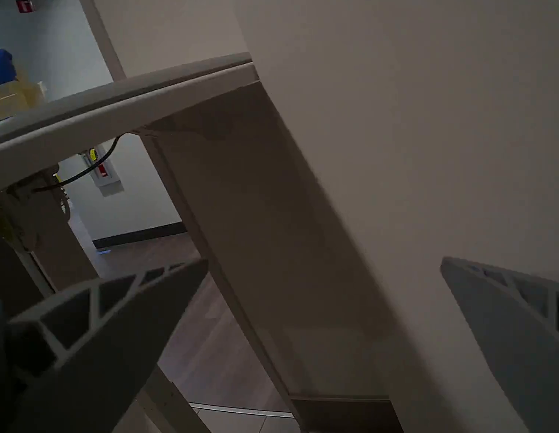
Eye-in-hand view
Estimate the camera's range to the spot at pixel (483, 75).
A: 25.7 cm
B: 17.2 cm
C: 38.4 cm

A

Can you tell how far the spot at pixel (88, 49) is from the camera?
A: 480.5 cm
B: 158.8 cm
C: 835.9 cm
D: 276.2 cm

D

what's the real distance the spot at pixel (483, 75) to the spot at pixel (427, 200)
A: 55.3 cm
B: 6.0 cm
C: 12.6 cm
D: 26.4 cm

C

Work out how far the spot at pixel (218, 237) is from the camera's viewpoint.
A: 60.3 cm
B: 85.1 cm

B

